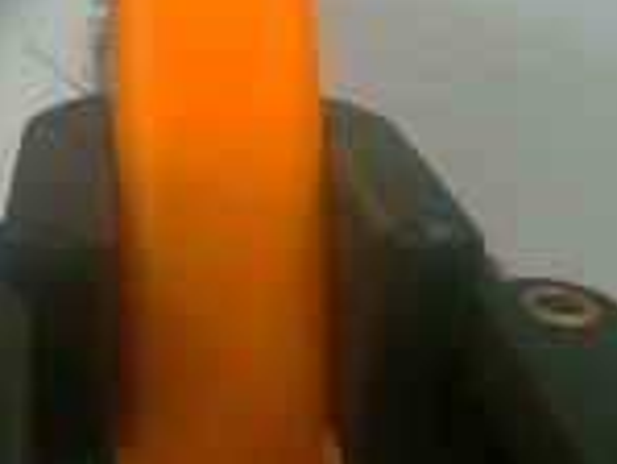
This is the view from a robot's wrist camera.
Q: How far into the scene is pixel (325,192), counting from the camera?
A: About 9.0 centimeters
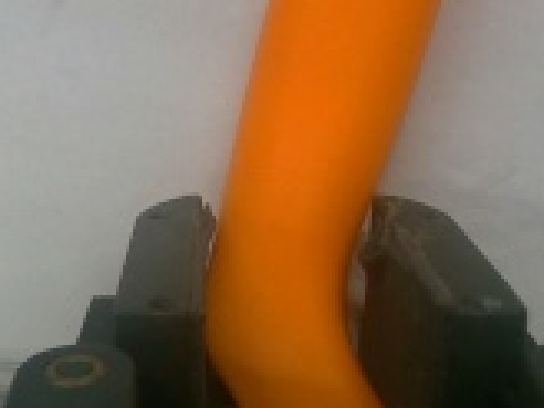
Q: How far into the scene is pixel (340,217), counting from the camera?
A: About 9.2 centimeters
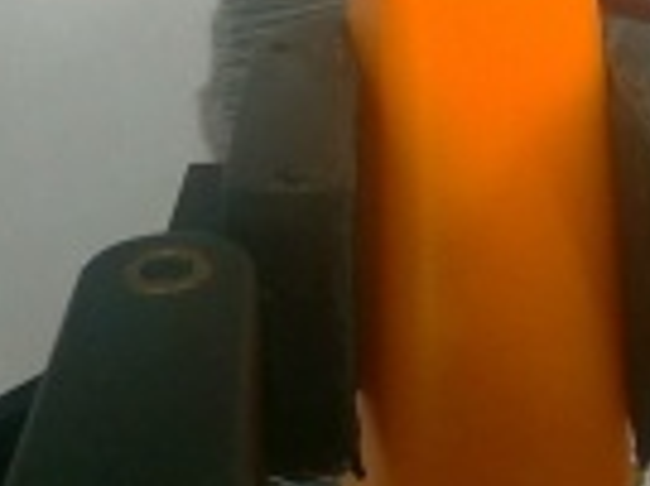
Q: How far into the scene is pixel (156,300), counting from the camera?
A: About 7.2 centimeters
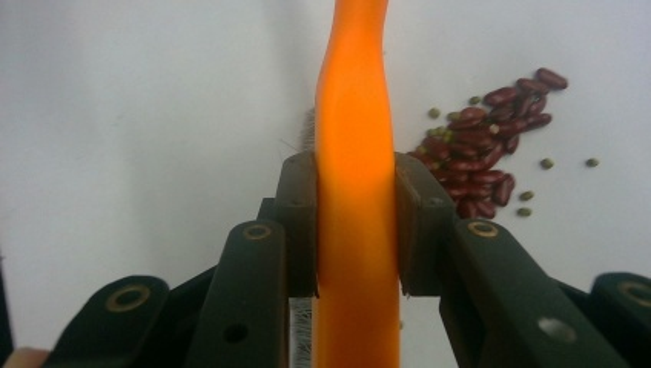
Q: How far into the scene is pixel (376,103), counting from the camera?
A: About 8.4 centimeters
